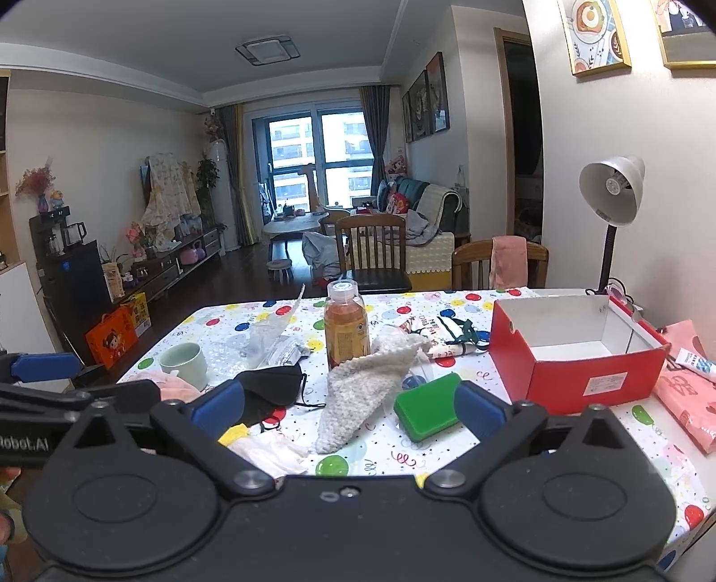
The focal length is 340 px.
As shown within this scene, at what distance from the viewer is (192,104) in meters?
3.56

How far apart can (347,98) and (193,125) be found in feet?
7.62

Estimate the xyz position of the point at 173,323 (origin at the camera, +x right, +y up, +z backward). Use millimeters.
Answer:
(-1525, -156, -2577)

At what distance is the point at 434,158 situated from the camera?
9.463 ft

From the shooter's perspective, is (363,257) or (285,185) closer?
(363,257)

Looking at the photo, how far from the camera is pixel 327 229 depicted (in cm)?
407.8

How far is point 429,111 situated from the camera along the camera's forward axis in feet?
8.88

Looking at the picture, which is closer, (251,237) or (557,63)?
(557,63)

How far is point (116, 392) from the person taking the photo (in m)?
0.12

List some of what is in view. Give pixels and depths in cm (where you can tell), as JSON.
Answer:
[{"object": "green sponge", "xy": [427, 408], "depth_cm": 42.2}, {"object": "open red box", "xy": [577, 381], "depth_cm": 37.3}, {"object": "cream knitted cloth", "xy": [358, 394], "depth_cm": 44.9}, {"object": "orange bottle", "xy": [347, 331], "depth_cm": 46.4}, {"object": "black mask", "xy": [268, 389], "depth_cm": 51.5}, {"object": "counter", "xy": [447, 452]}]

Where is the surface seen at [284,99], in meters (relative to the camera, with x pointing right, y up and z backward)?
(-1.007, 3.119, -4.297)

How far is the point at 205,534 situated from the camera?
4.3cm

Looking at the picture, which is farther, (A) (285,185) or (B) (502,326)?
(A) (285,185)

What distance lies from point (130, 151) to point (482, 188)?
3.44 metres

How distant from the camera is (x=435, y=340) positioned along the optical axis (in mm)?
609

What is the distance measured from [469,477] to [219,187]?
5104 mm

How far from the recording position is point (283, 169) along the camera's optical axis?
485.6cm

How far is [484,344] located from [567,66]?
3.391ft
